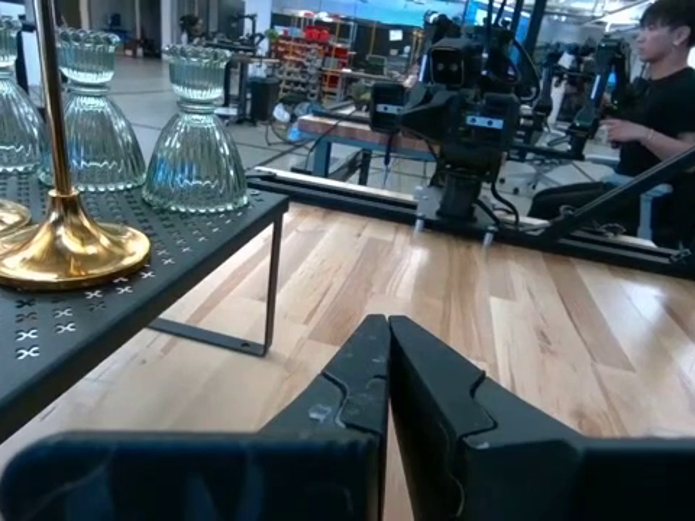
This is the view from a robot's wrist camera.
Estimate depth: the spot at pixel (x=312, y=285). Measure in inches. Round it.
Answer:
20 inches
Estimate depth: the spot at pixel (x=104, y=293). Measure in inches. Round it.
Answer:
7 inches
Estimate depth: the spot at pixel (x=692, y=217). Measure in inches. Round it.
Answer:
29 inches
Estimate depth: the spot at pixel (x=530, y=333). Measure in inches. Round it.
Answer:
19 inches
Estimate depth: the spot at pixel (x=22, y=162). Measure in inches. Round it.
Answer:
12 inches
Estimate depth: the spot at pixel (x=148, y=408). Measure in inches. Round it.
Answer:
12 inches
Report the point-to-point distance between the spot at pixel (x=104, y=293) and the spot at pixel (x=310, y=26). Measure in inches. Round it.
Answer:
158 inches
how far the spot at pixel (x=530, y=333) from the spot at pixel (x=312, y=285)
Measure in inches. Round it.
Answer:
9 inches
